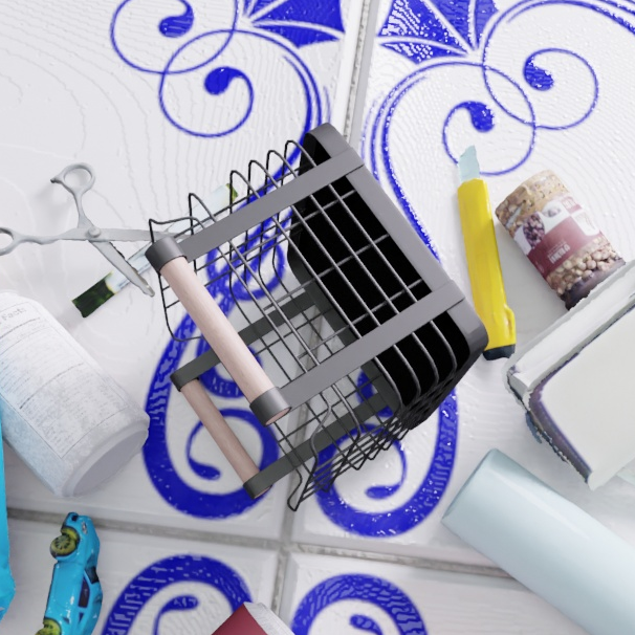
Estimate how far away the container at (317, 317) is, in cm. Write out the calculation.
Opposite edges: (233, 172), (410, 430)
Real size parallel to the image plane ≈ 19.5 cm
Apparent size = √((410 − 233)² + (430 − 172)²) = 313 px
Focal length ≈ 960 px
Depth = focal length × real size / apparent size = 960 × 19.5 / 313 = 59.8 cm
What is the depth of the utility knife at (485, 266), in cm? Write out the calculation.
Opposite edges: (462, 153), (503, 358)
Real size parallel to the image plane ≈ 15.9 cm
Apparent size = √((503 − 462)² + (358 − 153)²) = 209 px
Depth = focal length × real size / apparent size = 960 × 15.9 / 209 = 73.0 cm
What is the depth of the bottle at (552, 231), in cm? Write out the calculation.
Opposite edges: (518, 186), (595, 286)
Real size parallel to the image plane ≈ 9.5 cm
Apparent size = √((595 − 518)² + (286 − 186)²) = 126 px
Depth = focal length × real size / apparent size = 960 × 9.5 / 126 = 72.4 cm
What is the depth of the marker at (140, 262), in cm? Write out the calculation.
Opposite edges: (80, 313), (235, 193)
Real size parallel to the image plane ≈ 14.6 cm
Apparent size = √((235 − 80)² + (313 − 193)²) = 196 px
Depth = focal length × real size / apparent size = 960 × 14.6 / 196 = 71.5 cm
